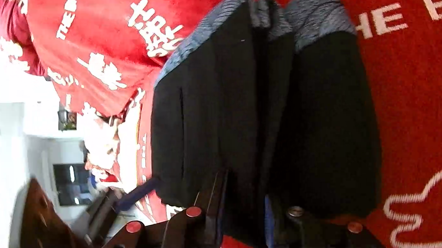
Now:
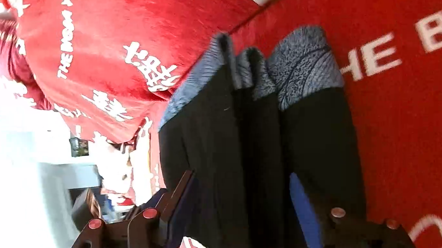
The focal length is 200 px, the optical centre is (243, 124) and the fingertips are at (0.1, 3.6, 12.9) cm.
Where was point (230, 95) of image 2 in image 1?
[248, 31]
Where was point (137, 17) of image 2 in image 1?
out of view
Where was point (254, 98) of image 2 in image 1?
[271, 38]
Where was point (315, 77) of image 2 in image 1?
[331, 20]
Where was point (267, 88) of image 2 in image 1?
[284, 28]
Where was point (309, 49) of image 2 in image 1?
[325, 0]
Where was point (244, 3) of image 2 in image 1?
out of view
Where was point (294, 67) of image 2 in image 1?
[310, 14]
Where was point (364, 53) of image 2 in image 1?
[374, 16]
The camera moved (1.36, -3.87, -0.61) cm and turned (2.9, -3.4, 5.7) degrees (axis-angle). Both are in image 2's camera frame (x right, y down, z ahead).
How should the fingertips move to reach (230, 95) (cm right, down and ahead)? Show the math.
In image 1: (248, 31)
Lens distortion: too large to triangulate
Estimated depth: about 14.1 cm
Right of the camera = (x - centre x) * depth / focal length = (230 - 243) * 14.1 / 200 = -0.9 cm
Down from the camera = (y - centre y) * depth / focal length = (95 - 124) * 14.1 / 200 = -2.0 cm
From the fingertips = (right, down, depth) - fingertips = (-0.9, -2.0, 14.1) - (0.1, 3.6, 12.9) = (-1.0, -5.6, 1.2) cm
Between the fingers? no
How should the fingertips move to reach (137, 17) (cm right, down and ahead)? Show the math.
In image 1: out of view, so can't triangulate
Estimated depth: about 22.5 cm
Right of the camera: about -15.2 cm
Down from the camera: about -15.2 cm
From the fingertips = (right, down, depth) - fingertips = (-15.2, -15.2, 22.5) - (0.1, 3.6, 12.9) = (-15.3, -18.8, 9.6) cm
Between the fingers? no
